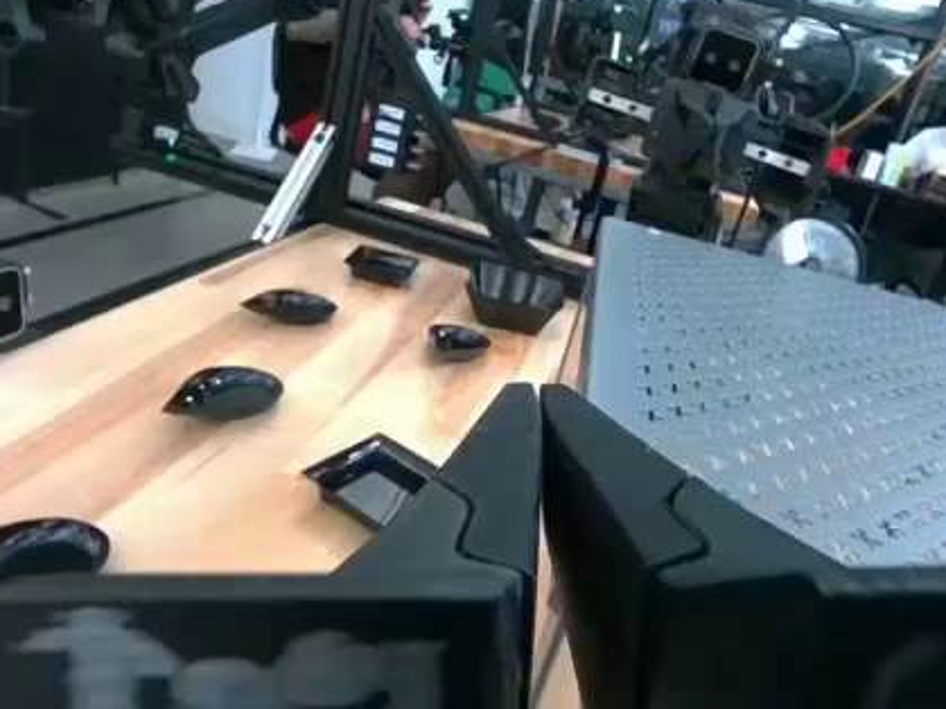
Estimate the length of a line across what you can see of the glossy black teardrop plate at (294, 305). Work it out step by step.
True size ≈ 6.6 cm
Edge pixels: (247, 307), (335, 307)
Size in pixels = 335 - 247 = 88 px
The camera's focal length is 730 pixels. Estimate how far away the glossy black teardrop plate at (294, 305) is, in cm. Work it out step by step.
Distance = focal length * true size / size in pixels = 730 * 6.6 / 88 = 54.8 cm
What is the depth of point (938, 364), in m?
0.30
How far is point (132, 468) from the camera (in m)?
0.36
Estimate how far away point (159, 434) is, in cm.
39.5
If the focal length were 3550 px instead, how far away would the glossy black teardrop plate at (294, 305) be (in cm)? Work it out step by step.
Distance = focal length * true size / size in pixels = 3550 * 6.6 / 88 = 266.2 cm
